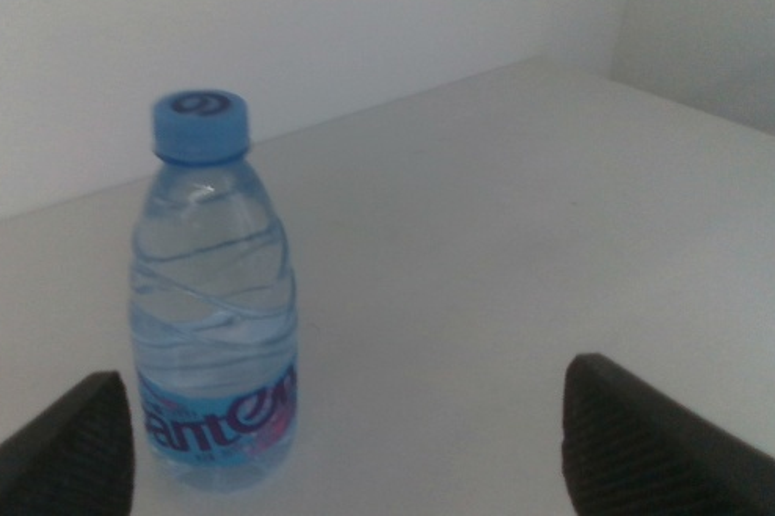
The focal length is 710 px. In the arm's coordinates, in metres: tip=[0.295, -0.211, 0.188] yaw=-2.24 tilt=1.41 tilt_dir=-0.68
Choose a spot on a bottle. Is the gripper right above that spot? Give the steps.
Bottle: at (211, 297)
Where the gripper would land: below the image
Offset right in the image ~ -0.040 m
Offset up in the image ~ 0.107 m
Image right, in the arm's axes = (cos(yaw), sin(yaw)) = (cos(-2.24), sin(-2.24)) = (-0.620, -0.784)
Image up, in the arm's axes = (-sin(yaw), cos(yaw)) = (0.784, -0.620)
Move = offset right * image right + offset up * image up = -0.040 * (-0.620, -0.784) + 0.107 * (0.784, -0.620) = (0.109, -0.035) m
Target = tip + move = (0.295, -0.211) + (0.109, -0.035) = (0.404, -0.246) m
Length of the move = sqrt(0.109**2 + (-0.035)**2) = 0.114 m
Lined up (within 0.02 m)? 0.114 >= 0.02, so no
